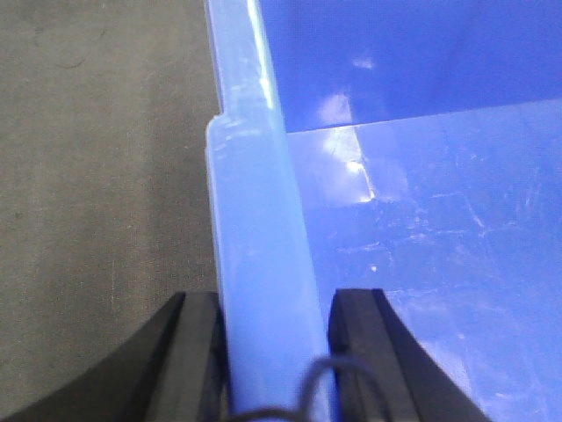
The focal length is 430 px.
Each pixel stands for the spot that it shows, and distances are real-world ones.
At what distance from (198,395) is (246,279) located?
30 mm

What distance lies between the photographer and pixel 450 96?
1.048ft

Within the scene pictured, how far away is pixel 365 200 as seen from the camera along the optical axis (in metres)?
0.302

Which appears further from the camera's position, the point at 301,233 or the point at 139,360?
the point at 301,233

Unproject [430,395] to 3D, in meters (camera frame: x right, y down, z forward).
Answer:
(0.026, 0.033, 0.070)

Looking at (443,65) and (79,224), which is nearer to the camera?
(443,65)

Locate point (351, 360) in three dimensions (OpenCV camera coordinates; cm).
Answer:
(1.5, 3.2, 8.3)

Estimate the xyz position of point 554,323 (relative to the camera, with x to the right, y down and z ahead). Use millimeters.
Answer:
(168, 78, 258)

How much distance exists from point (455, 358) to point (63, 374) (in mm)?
334

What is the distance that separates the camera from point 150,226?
1.594 ft

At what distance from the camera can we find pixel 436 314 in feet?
0.876

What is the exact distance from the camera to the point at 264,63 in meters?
0.138

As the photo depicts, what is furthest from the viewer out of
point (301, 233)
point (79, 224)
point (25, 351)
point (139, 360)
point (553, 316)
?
point (79, 224)

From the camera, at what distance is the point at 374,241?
28.7 centimetres

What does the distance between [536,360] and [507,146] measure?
5.86 inches

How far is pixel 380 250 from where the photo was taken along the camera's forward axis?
0.929 ft

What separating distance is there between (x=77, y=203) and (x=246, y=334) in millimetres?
462

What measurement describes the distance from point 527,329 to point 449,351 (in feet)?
0.169

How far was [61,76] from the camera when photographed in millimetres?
607

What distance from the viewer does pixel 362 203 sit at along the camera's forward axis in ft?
0.987

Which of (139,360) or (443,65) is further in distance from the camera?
(443,65)

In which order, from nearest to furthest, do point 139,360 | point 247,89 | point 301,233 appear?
point 139,360 → point 301,233 → point 247,89

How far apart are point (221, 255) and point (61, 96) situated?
0.574 m
